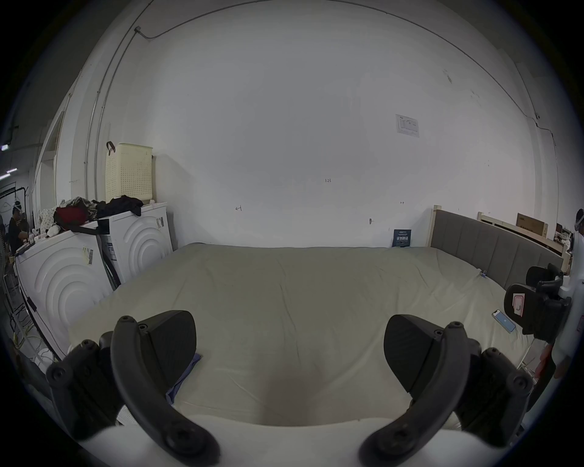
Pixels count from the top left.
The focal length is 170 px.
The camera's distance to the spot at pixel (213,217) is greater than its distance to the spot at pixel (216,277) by 49.1 cm.
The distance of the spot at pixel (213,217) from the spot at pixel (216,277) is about 64.0 cm.
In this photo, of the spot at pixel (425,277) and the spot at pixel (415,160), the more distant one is the spot at pixel (415,160).
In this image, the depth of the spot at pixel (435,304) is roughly 48.8 cm.
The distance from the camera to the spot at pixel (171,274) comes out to 72.1 cm.
